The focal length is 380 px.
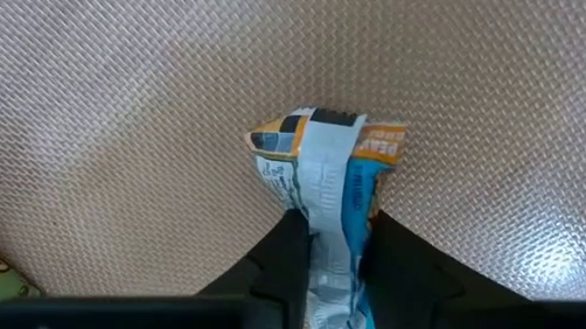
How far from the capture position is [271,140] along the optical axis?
0.09 m

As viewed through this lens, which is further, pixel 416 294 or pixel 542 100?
pixel 542 100

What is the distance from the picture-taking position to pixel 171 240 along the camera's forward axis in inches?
4.83

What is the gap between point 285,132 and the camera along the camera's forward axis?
92 millimetres

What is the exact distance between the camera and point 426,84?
94mm

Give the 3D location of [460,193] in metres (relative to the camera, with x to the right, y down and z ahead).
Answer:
(0.048, 0.008, 0.107)

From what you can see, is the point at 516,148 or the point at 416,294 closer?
the point at 416,294

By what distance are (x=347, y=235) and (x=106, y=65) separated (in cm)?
7.4

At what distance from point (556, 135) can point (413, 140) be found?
0.04 metres

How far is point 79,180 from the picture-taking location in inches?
4.50

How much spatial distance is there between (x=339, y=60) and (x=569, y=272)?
3.93 inches

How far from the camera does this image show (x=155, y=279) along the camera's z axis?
0.13 metres

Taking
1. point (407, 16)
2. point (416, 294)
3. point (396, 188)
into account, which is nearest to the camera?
point (416, 294)

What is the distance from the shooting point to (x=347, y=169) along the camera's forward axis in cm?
8.4

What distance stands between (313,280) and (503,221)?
0.200 feet

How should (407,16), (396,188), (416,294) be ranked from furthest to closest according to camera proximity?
(396,188)
(407,16)
(416,294)

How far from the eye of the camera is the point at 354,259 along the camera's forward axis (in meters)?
0.09

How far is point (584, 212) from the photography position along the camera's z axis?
107mm

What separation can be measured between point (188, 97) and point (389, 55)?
0.05m

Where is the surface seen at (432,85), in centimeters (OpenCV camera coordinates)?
(3.5, -2.0, 9.4)

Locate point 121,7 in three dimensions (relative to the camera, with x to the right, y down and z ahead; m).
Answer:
(-0.041, -0.038, 0.091)

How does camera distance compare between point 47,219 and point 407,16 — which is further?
point 47,219

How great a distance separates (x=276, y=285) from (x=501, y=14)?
0.08 metres
